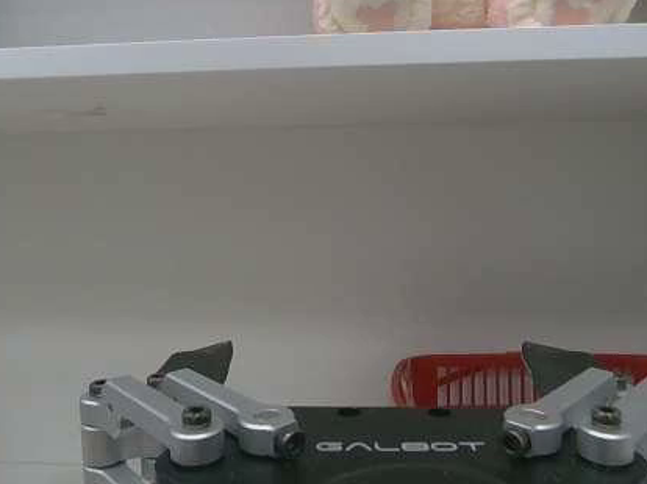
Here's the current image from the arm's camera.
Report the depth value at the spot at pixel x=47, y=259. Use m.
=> 0.611 metres
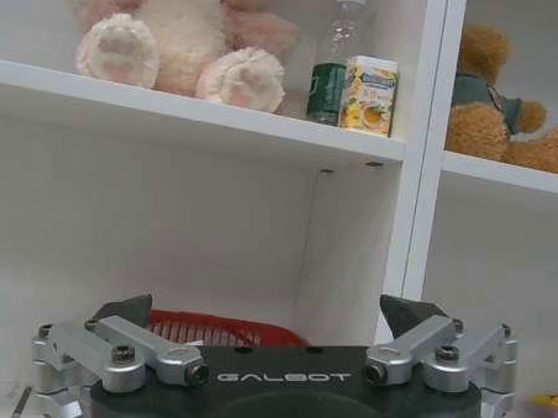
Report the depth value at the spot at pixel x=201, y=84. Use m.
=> 0.443 metres
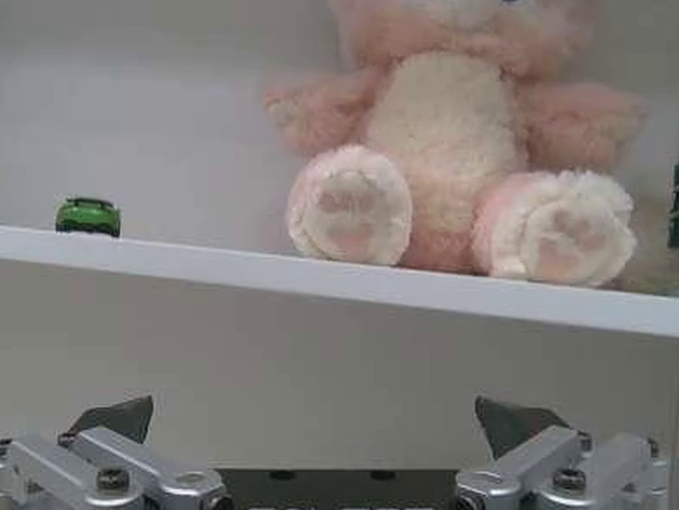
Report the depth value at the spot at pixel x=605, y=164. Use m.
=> 0.461 metres
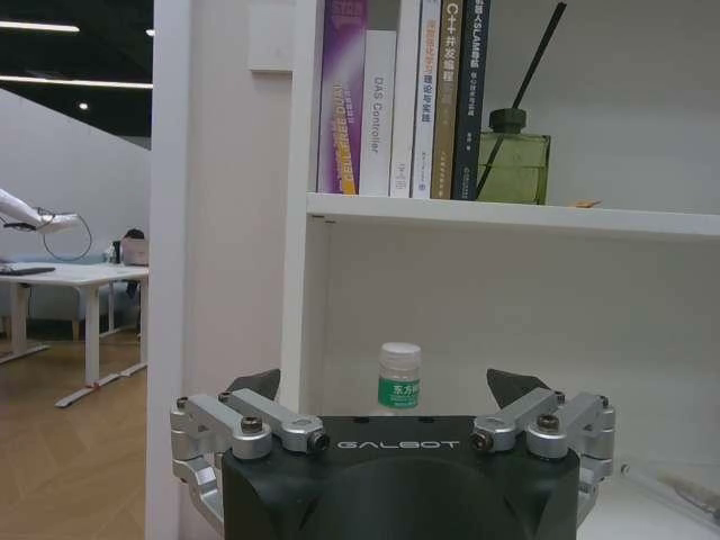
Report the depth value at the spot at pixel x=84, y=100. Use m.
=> 5.587 metres
